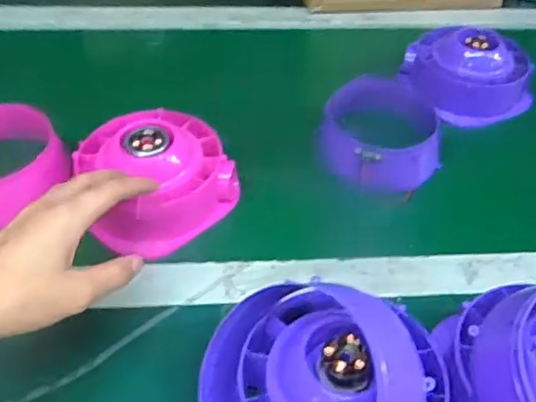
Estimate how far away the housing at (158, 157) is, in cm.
51.8
